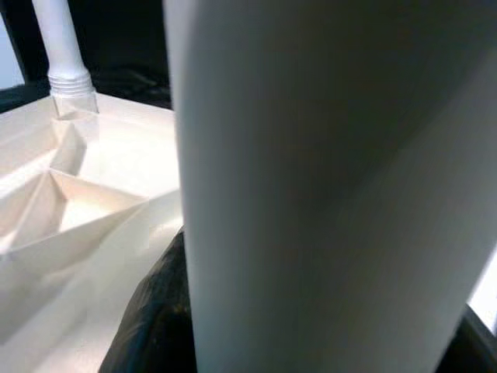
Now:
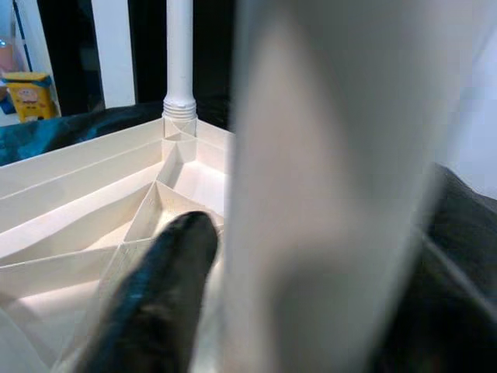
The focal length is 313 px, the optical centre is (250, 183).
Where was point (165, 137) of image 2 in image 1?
[57, 117]
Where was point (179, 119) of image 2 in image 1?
[72, 94]
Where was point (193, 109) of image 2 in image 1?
[88, 82]
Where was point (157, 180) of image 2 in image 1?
[52, 169]
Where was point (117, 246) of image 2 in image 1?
[3, 255]
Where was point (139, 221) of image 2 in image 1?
[33, 220]
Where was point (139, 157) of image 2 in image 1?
[27, 145]
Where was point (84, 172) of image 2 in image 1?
out of view
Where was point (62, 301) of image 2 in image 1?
out of view
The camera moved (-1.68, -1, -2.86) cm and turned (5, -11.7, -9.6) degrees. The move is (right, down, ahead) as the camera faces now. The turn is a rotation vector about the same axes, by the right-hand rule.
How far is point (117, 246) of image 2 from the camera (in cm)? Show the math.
Same point in image 1: (3, 255)
Lens distortion: small
With the camera's turn undone = (3, 255) rotated by (-5, 11.7, 9.6) degrees = (81, 240)
Disparity in x = 81 - 117 = -36 px
Pixels from centre = 81 - 250 = -169 px
Depth = (focal length * move right - pixels from centre * move ahead) / disparity = (313 * (-1.68) - (-169) * (-2.86)) / (-36) = (-525.84 - 483.34) / (-36) = -1009.18 / (-36) = 28.0 cm
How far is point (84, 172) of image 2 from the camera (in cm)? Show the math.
Same point in image 1: out of view, so can't triangulate
Estimated depth ~ 35.7 cm
